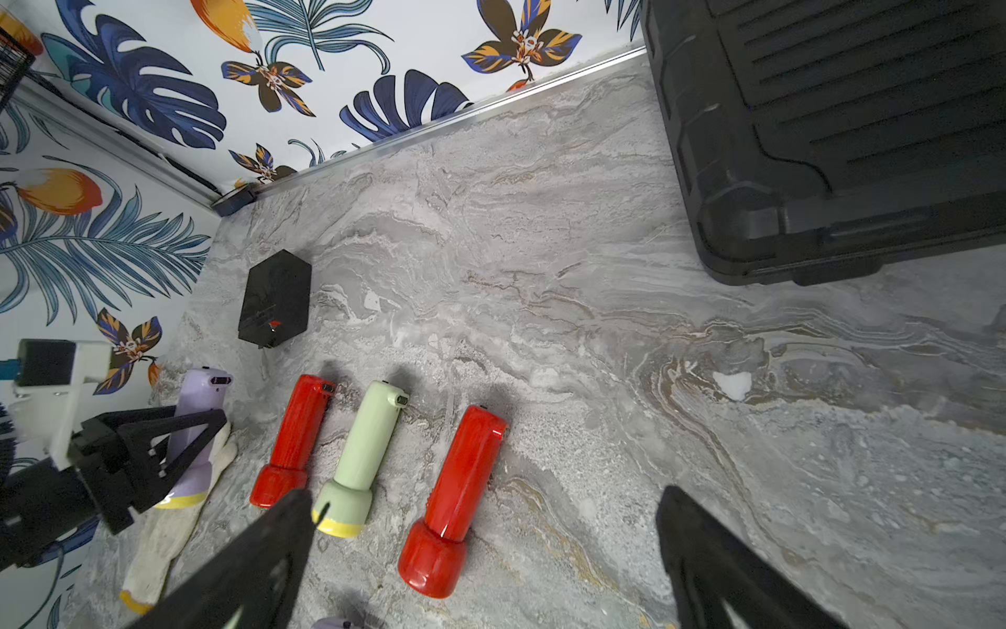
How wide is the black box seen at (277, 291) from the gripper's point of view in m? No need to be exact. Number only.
0.08
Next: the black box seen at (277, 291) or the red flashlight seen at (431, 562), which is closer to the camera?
red flashlight
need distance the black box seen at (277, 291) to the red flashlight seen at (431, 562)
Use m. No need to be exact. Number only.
0.35
